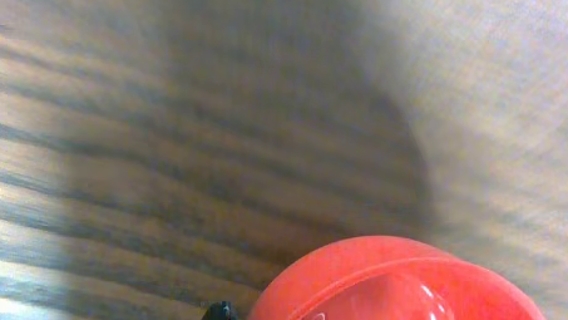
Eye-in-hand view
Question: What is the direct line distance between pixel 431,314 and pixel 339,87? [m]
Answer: 0.070

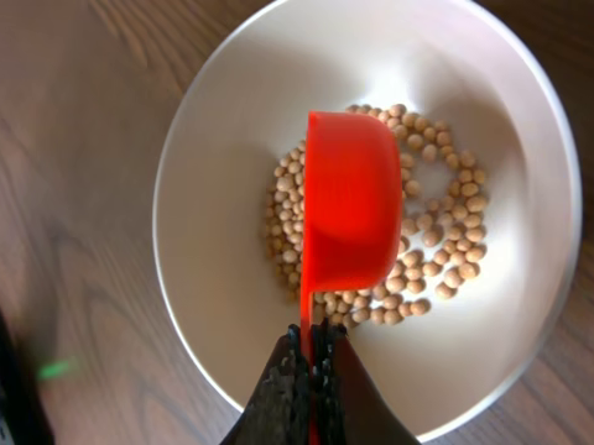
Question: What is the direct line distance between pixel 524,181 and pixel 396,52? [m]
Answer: 0.073

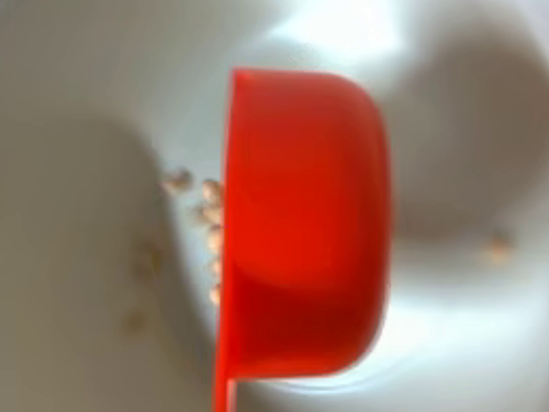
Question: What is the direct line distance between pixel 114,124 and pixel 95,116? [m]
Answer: 0.007

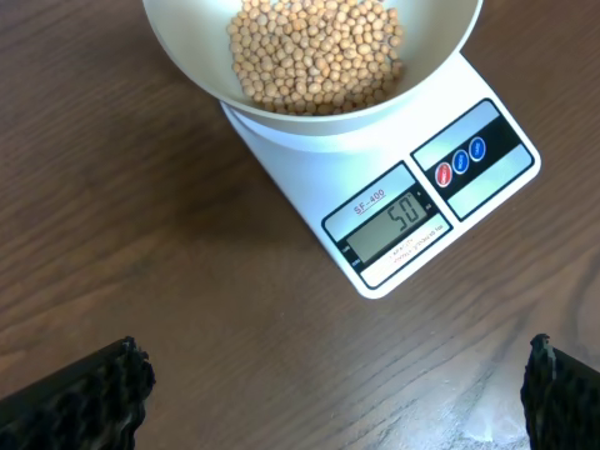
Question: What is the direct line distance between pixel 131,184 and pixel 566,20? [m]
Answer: 0.339

